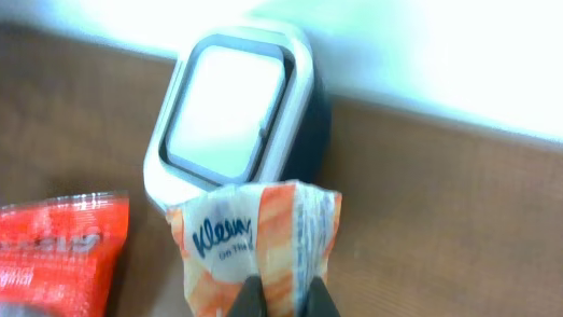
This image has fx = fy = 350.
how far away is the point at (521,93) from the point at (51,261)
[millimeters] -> 307
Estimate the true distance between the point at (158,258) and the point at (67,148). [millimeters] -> 169
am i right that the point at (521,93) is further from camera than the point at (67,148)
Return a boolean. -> false
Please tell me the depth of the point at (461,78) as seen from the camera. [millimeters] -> 215
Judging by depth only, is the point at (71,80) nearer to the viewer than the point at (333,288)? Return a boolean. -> false
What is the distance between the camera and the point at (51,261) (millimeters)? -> 221
